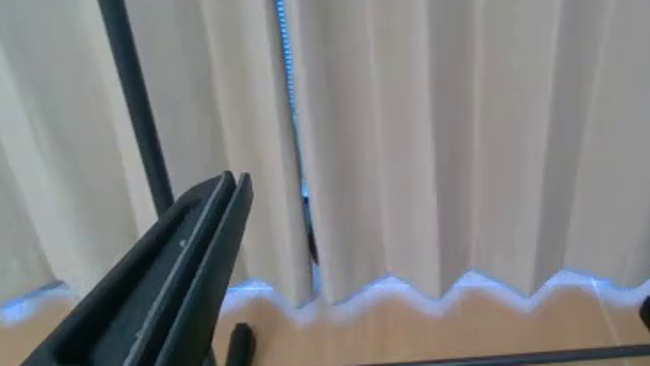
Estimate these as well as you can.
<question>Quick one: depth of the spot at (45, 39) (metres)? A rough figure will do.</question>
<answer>Somewhere near 0.89 m.</answer>
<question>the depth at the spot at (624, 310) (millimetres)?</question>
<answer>I'd estimate 992 mm.</answer>
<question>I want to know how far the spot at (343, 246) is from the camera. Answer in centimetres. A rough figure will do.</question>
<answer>That's 102 cm.</answer>
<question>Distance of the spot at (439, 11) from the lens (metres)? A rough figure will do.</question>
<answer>Depth: 0.78 m.</answer>
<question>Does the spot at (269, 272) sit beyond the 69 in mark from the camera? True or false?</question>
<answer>false</answer>
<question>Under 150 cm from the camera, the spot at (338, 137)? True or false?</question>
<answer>true</answer>
